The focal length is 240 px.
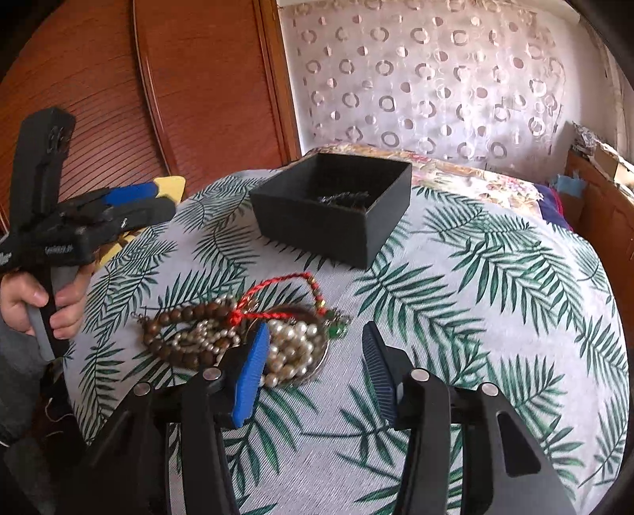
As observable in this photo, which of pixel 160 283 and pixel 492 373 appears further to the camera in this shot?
pixel 160 283

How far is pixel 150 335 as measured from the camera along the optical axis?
0.169 metres

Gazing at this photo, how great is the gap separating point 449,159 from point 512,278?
196.0 centimetres

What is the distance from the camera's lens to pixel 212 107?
0.834 metres

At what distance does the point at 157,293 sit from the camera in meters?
0.223

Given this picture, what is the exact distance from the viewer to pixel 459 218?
24.4 cm

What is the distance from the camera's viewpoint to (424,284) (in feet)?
0.602

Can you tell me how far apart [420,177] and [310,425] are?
1138 millimetres

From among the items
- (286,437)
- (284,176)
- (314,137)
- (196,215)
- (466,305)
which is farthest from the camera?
(314,137)

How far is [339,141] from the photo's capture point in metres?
2.046

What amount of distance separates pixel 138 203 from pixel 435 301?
8.73 inches

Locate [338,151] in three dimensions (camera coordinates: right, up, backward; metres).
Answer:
(0.126, 0.652, -1.266)

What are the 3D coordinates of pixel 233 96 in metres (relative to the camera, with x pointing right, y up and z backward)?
(-0.387, 0.809, -0.900)

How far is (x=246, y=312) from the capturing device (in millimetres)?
168

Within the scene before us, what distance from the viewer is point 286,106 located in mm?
1868

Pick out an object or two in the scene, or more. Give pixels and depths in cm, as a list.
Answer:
- leaf-print cloth [455,278]: 18.3 cm

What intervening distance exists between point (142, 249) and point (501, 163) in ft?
7.251

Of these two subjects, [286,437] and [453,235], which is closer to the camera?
[286,437]
